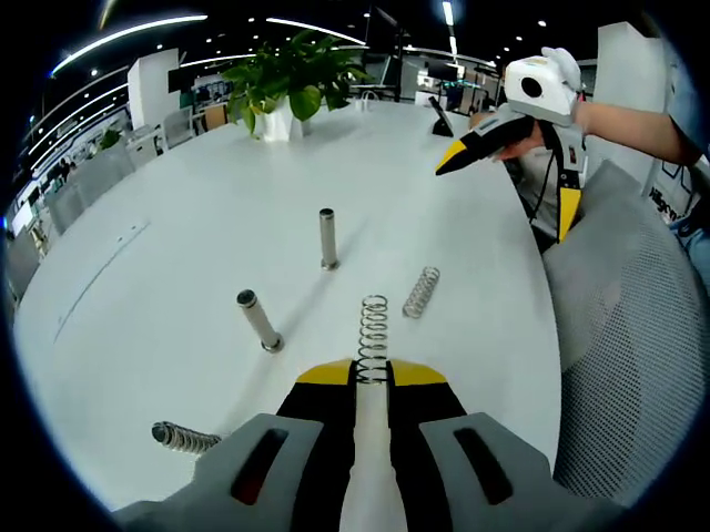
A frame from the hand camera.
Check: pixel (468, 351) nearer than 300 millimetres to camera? yes
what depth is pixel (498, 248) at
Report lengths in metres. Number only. 0.251
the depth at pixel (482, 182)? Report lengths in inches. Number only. 15.6
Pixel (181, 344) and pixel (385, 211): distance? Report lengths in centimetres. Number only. 27.0
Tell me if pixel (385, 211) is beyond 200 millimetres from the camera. yes
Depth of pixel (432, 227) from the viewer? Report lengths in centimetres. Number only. 27.3
